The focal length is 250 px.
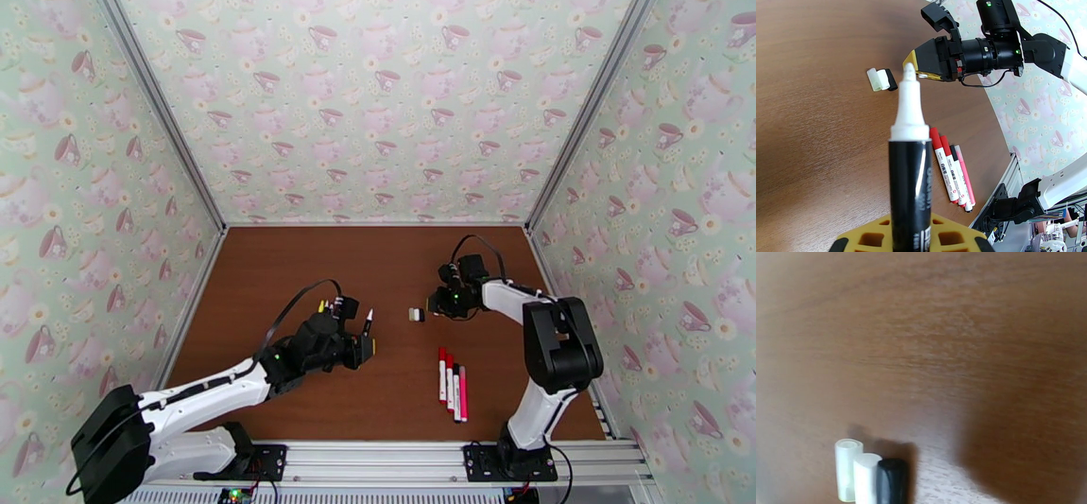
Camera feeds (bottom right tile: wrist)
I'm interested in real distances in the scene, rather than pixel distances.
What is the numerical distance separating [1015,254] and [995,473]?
0.308 ft

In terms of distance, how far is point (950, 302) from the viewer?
10.2 centimetres

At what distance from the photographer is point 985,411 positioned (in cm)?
9.8

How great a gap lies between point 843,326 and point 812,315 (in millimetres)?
34

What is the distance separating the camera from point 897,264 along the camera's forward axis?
11.3 cm

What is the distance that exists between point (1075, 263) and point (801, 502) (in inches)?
10.06

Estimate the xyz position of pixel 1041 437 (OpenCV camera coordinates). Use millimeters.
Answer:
(49, 23, 88)

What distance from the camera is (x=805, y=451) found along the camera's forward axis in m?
0.16

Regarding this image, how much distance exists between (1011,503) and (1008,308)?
8.4 cm

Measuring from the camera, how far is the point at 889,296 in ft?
0.38

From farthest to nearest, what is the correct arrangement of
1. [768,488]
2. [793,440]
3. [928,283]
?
[768,488]
[793,440]
[928,283]

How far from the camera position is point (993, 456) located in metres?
0.10

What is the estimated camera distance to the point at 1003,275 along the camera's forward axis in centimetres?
8.9

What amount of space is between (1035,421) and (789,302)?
179mm

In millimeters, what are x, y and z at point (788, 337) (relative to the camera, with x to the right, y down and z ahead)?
(-100, -32, 163)

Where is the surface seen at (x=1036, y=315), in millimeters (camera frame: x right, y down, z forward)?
(45, -25, 85)

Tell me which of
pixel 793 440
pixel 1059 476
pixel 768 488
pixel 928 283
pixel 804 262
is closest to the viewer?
pixel 1059 476

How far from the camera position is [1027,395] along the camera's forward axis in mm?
90

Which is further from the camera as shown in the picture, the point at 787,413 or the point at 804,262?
the point at 787,413

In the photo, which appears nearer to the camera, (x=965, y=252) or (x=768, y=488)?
(x=965, y=252)

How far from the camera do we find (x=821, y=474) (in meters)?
0.16

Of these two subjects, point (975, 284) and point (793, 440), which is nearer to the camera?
point (975, 284)

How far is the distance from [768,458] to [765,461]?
0.01m
